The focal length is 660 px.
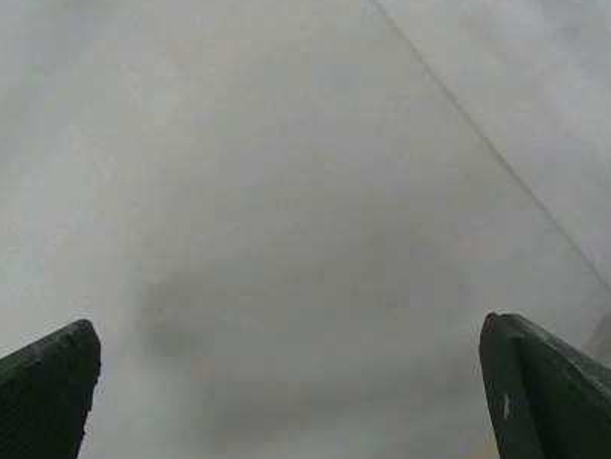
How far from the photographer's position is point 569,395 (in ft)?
0.32

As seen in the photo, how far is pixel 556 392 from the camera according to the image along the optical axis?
0.334 ft

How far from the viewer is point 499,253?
0.20 meters

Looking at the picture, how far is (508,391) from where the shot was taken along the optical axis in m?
0.13

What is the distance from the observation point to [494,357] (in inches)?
5.47

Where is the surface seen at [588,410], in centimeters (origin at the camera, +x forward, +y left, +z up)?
(9.0, -4.0, -2.5)

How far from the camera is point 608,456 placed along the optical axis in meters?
0.08

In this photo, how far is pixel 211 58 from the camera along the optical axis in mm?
185

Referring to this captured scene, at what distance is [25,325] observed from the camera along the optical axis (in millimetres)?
199

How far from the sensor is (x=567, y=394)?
0.10 meters
